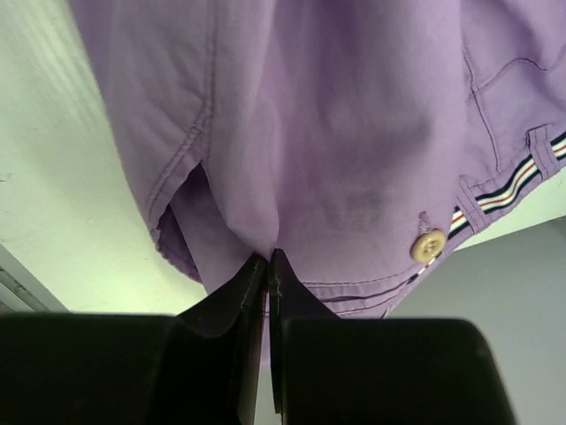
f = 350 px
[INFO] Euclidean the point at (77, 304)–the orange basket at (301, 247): not in the image
[INFO] depth reading for the point at (453, 81): 11.9 cm
[INFO] Euclidean the point at (171, 290)–the beige button at (428, 245): 16.5 cm
